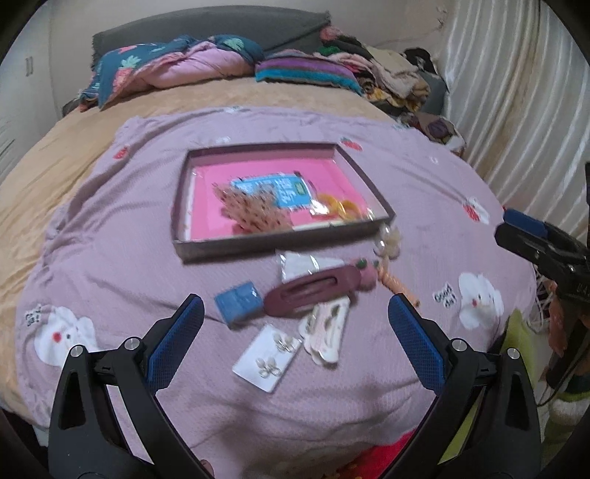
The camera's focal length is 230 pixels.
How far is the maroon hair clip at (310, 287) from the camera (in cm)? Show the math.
Physical span ≈ 3.1 cm
Endpoints: (306, 275), (316, 303)
Span in pixels = √((316 − 306)² + (303 − 275)²) = 30 px
Depth = focal length × physical span ÷ span in pixels = 230 × 3.1 ÷ 30 = 23.8 cm
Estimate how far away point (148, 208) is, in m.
0.296
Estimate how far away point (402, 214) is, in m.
0.364
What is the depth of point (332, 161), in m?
0.458
